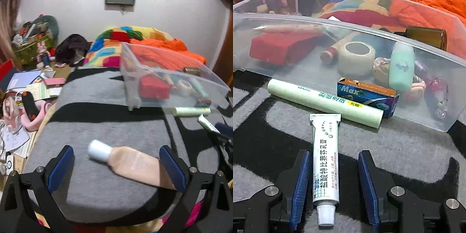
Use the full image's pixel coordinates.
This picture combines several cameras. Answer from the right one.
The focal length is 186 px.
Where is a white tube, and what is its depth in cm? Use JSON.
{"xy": [325, 161], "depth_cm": 11.2}
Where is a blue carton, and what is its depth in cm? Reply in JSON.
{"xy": [366, 93], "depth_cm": 14.4}
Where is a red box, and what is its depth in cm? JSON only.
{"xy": [276, 48], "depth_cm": 15.6}
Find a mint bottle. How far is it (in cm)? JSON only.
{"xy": [402, 67], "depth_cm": 12.3}
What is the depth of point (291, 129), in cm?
14.5
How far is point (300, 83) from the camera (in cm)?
17.8
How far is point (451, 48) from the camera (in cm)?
18.6
